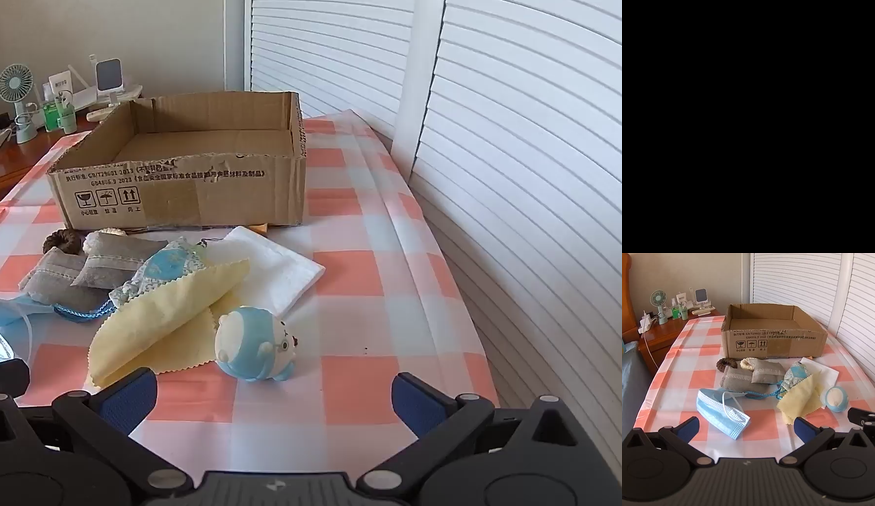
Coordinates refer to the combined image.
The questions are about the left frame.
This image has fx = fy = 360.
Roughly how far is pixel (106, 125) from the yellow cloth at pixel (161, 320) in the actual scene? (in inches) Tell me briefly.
The distance of pixel (106, 125) from the yellow cloth at pixel (161, 320) is about 12.8 in.
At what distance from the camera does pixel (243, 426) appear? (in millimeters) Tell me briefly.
Pixel (243, 426) sits 198 mm from the camera.
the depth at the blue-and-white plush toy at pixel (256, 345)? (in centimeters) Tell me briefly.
The blue-and-white plush toy at pixel (256, 345) lies at roughly 20.5 cm from the camera.
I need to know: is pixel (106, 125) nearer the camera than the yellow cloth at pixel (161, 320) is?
No
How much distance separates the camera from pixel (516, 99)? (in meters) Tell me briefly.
The distance between the lens and pixel (516, 99) is 0.327 m.
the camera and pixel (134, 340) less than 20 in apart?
Yes
